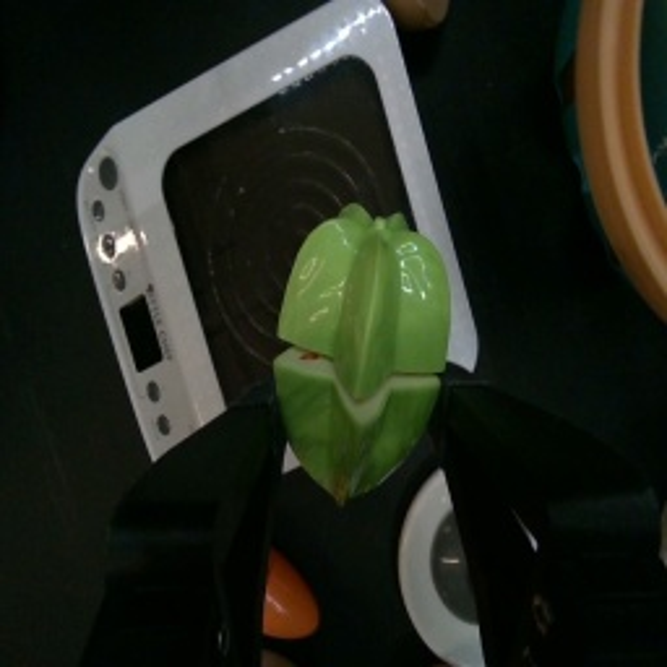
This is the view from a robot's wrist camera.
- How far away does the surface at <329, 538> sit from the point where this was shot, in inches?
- 9.1 inches
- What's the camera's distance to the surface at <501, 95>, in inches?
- 8.6 inches
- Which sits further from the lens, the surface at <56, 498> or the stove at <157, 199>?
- the surface at <56, 498>
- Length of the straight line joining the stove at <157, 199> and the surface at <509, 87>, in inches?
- 7.4 inches
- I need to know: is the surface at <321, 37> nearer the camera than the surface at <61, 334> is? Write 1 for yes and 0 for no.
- 1
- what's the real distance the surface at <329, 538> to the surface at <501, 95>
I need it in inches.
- 8.1 inches
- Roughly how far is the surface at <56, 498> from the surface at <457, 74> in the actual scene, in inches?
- 11.2 inches
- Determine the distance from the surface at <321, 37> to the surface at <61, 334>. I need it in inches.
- 7.2 inches
